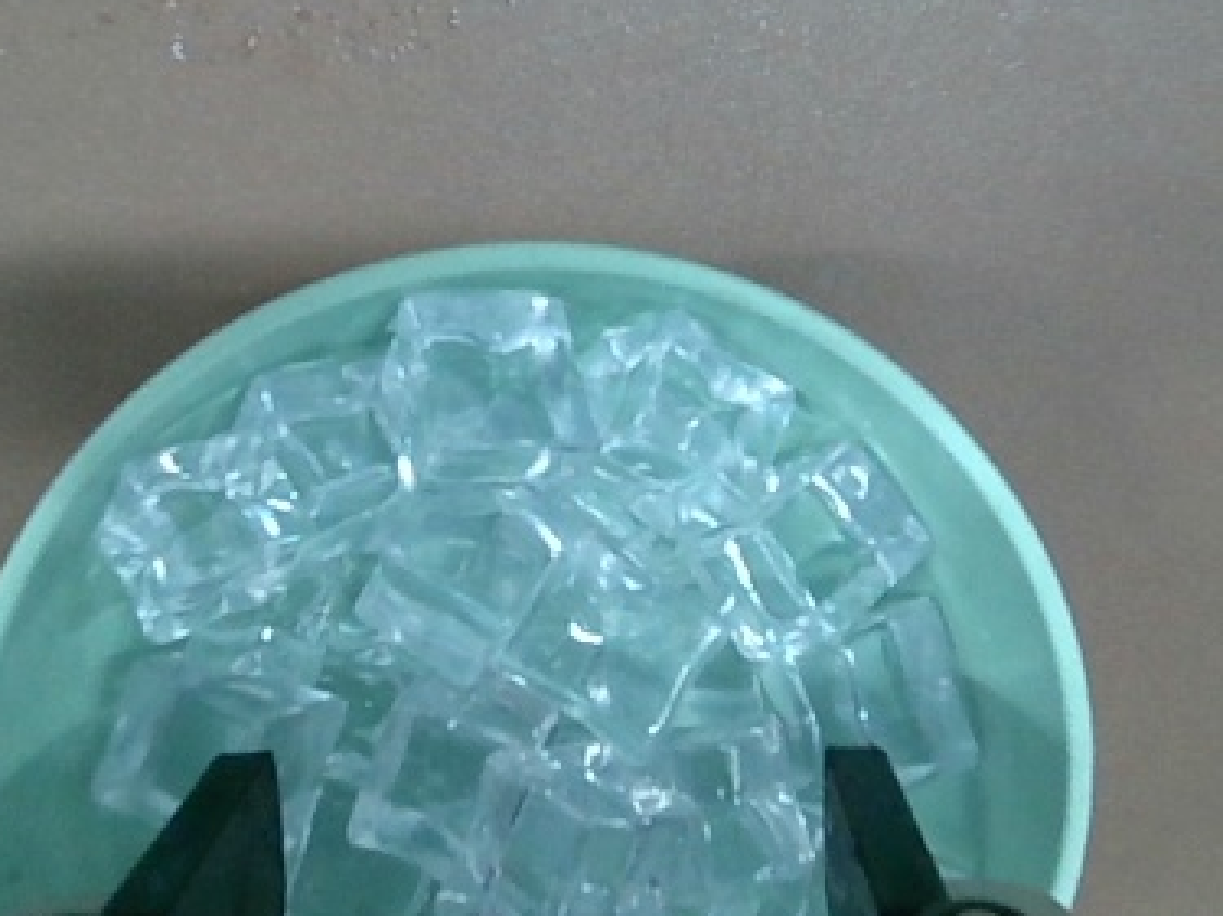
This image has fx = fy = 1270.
The ice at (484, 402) is the target; the vertical direction the green bowl at (34, 849) needs to travel in the image is up.
The green bowl at (34, 849) sits, compared with the ice, to the left in the photo.
